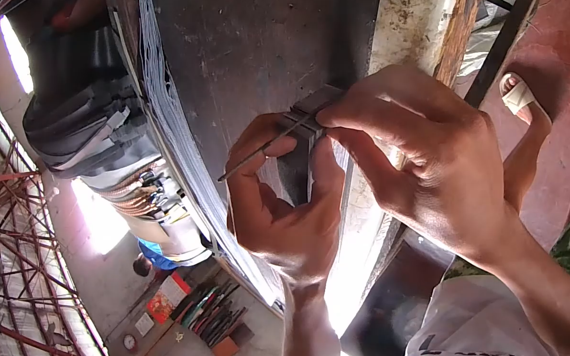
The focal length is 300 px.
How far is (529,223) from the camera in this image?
98.9cm

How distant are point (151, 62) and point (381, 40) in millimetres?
386

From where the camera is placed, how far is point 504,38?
14.46 inches

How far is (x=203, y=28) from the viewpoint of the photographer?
0.977ft

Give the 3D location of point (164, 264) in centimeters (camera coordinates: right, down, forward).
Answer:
(-115.3, 75.9, 247.3)

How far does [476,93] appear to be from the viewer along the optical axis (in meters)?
0.42

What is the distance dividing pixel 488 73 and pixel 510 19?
4.78 inches

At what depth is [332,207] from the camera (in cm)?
19.3

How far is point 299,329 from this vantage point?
10.58 inches

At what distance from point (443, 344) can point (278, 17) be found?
51.3cm

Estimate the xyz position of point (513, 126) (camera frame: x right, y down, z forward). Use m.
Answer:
(0.800, -0.199, 0.809)

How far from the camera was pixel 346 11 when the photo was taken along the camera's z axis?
0.532 ft

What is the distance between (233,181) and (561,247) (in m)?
0.57

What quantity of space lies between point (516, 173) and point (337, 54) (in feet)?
2.15

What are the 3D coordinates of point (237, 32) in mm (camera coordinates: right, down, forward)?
(-52, -137, 255)

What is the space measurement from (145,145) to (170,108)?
50.0 cm

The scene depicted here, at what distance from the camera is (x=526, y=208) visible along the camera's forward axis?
97.4 cm

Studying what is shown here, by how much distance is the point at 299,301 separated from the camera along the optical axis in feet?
0.79
